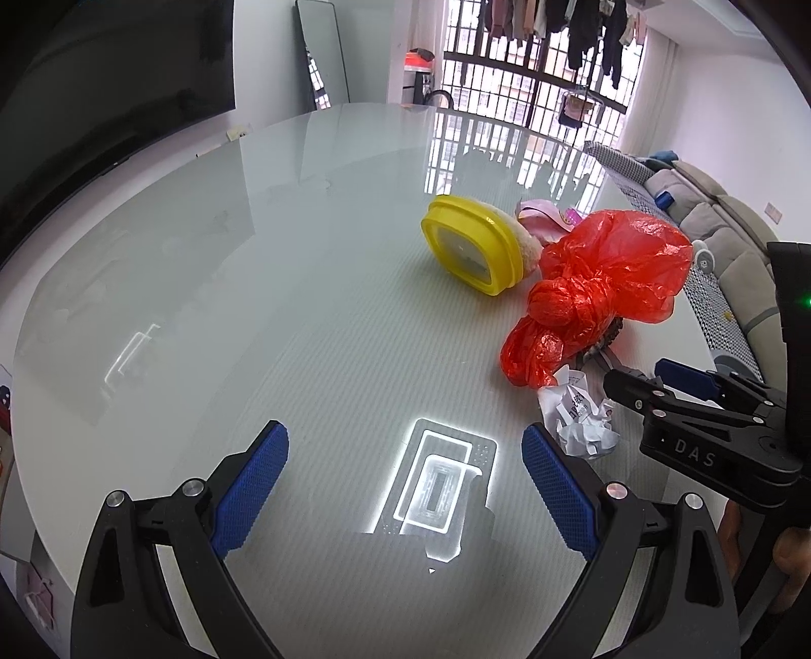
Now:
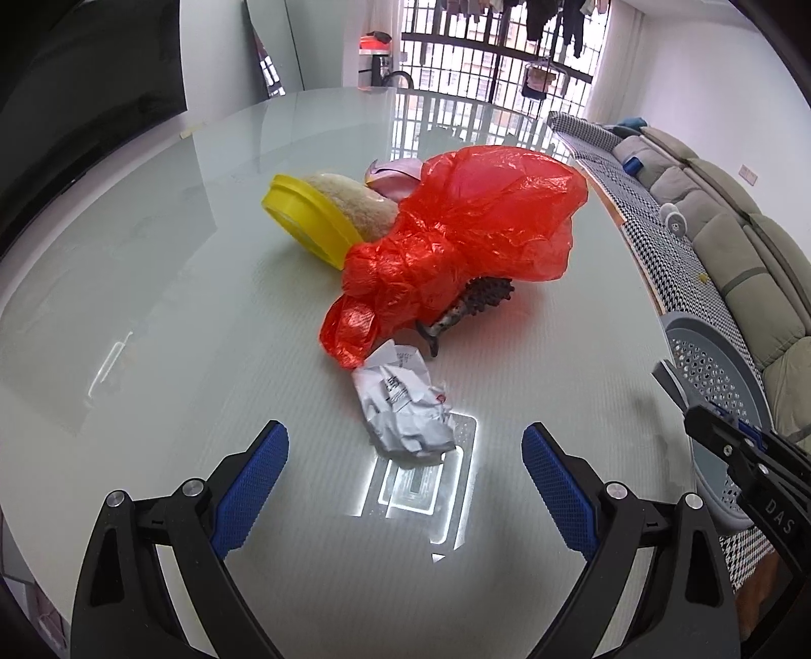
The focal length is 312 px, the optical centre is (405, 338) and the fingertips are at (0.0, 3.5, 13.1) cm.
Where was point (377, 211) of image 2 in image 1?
[531, 247]
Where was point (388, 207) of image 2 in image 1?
[536, 244]
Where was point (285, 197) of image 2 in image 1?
[464, 219]
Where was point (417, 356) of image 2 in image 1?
[584, 379]
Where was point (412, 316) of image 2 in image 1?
[585, 346]
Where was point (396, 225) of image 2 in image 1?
[567, 267]
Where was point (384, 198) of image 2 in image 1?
[531, 235]
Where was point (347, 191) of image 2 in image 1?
[510, 225]
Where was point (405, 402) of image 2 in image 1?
[585, 416]
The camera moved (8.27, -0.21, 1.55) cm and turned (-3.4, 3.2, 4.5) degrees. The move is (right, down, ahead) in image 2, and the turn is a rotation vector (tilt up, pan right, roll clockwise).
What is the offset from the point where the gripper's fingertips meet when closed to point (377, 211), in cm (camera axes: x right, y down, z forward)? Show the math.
Match in image 1: (531, 247)
Lens distortion: too large to triangulate
Depth ≈ 17.0 cm
Right of the camera ≈ -1.7 cm
Down from the camera ≈ -7.4 cm
From the fingertips = (right, down, depth) − fingertips = (-1.7, -7.4, 17.0) − (0.0, 3.5, 13.1) = (-1.7, -10.9, 3.9) cm
Between the fingers? no
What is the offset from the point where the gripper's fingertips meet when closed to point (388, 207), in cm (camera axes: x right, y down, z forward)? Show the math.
Match in image 1: (536, 244)
Lens distortion: too large to triangulate
Depth ≈ 17.3 cm
Right of the camera ≈ -1.1 cm
Down from the camera ≈ -7.8 cm
From the fingertips = (right, down, depth) − fingertips = (-1.1, -7.8, 17.3) − (0.0, 3.5, 13.1) = (-1.1, -11.3, 4.2) cm
Between the fingers? no
